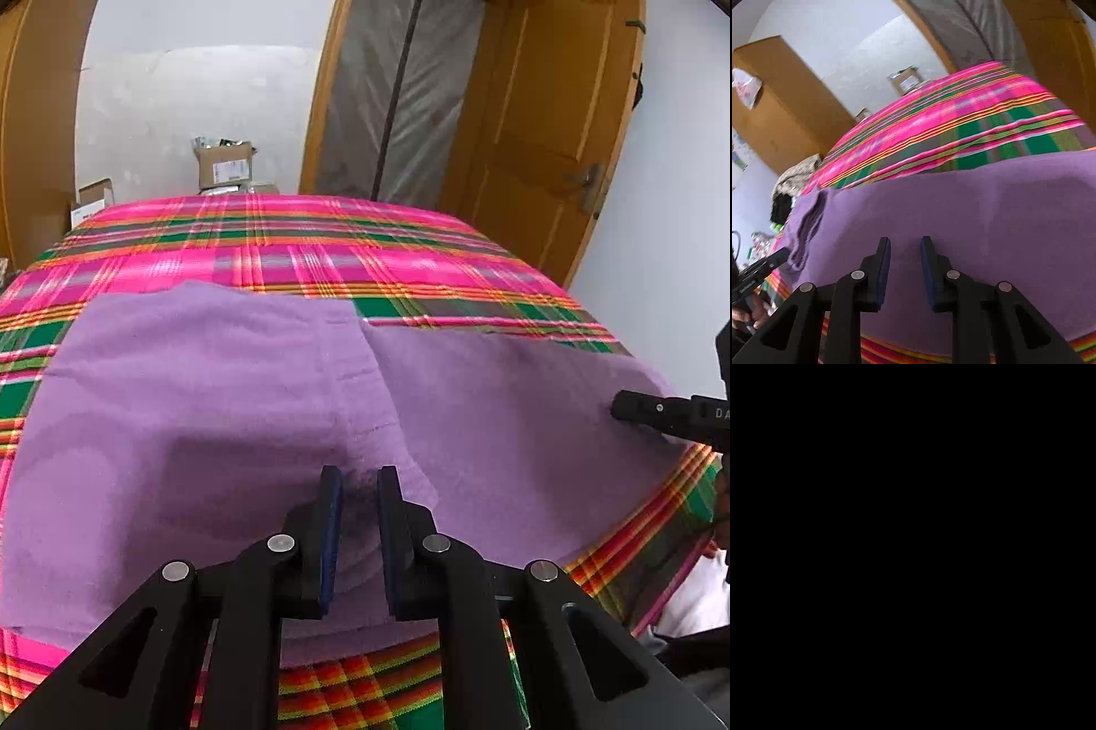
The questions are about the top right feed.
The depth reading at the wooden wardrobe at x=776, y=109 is 862 mm.
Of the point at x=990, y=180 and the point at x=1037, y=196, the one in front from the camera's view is the point at x=1037, y=196.
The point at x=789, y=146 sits 1103 mm from the camera.
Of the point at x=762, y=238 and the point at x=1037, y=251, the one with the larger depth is the point at x=762, y=238.
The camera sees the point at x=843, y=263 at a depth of 161 mm.
